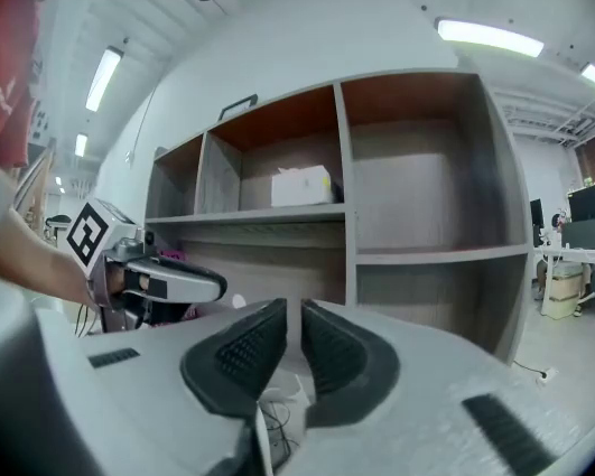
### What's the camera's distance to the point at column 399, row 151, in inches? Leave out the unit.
11.6

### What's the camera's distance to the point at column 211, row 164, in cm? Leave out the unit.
34.6

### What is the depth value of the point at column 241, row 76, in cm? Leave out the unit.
47.6

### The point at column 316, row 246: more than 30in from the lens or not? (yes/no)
no

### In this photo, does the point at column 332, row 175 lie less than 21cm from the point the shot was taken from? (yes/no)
no

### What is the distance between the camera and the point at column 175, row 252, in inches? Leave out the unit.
20.9

